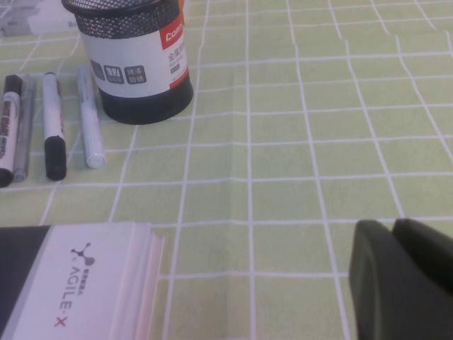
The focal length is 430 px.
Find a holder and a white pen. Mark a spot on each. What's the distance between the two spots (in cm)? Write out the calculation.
Holder: at (135, 61), depth ≈ 32.6 cm
White pen: at (90, 121), depth ≈ 35.4 cm
Difference across the image ≈ 6.0 cm
Depth difference = 35.4 − 32.6 = 2.8 cm
Straight-line distance = √(difference across the image² + depth difference²) = √(6.0² + 2.8²) = 6.6 cm
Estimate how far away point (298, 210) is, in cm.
27.9
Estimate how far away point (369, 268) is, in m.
0.089
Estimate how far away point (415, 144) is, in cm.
31.4
